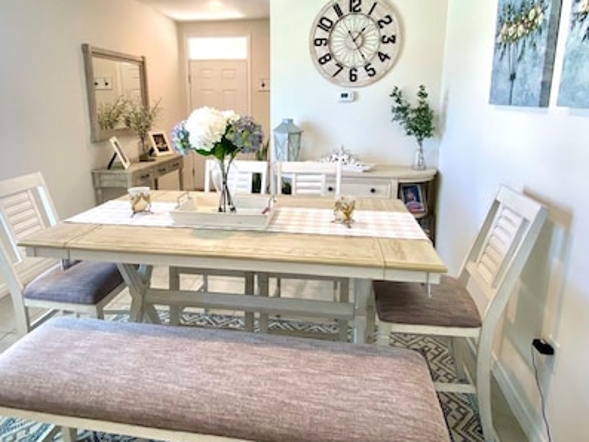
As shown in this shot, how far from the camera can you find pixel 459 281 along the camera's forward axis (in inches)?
75.3

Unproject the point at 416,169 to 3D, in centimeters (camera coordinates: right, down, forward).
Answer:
(101, -45, 326)

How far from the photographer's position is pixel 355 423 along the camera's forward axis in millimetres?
1100

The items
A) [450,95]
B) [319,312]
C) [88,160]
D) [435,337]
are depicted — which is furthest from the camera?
[88,160]

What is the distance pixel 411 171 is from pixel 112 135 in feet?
9.44

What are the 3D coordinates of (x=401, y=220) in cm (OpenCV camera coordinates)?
(50, -2, 186)

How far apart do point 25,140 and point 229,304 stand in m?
2.13

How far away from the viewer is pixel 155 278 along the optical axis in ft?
10.2

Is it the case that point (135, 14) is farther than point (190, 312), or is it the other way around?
point (135, 14)

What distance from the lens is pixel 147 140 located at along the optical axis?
4336 millimetres

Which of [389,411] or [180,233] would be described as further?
[180,233]

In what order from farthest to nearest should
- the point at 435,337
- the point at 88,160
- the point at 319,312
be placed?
1. the point at 88,160
2. the point at 435,337
3. the point at 319,312

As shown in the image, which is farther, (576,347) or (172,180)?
(172,180)

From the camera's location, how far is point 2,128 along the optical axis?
8.47ft

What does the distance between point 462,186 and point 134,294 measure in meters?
2.16

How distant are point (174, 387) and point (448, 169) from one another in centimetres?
255

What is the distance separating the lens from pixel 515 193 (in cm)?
165

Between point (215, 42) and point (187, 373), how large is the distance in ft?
16.8

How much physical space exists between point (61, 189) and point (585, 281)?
11.6 feet

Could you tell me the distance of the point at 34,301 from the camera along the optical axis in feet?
5.77

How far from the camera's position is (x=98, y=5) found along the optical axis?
3.43 meters

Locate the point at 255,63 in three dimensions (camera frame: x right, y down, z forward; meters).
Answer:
(-0.55, -2.23, 5.23)

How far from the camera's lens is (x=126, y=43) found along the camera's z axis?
3969 millimetres
